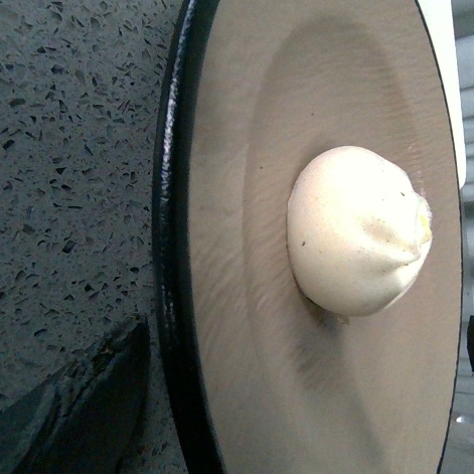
(1) Determine whether the plate or the bun is closer to the camera.
A) the bun
B) the plate
Solution: B
(2) Could a parallel gripper set to 8.9 centimetres close around the bun?
A) Yes
B) No
Solution: A
(3) Let me check the distance from the plate @ column 238, row 243 to the bun @ column 358, row 227.
A) 16.7 centimetres
B) 8.5 centimetres
C) 4.4 centimetres
Solution: C
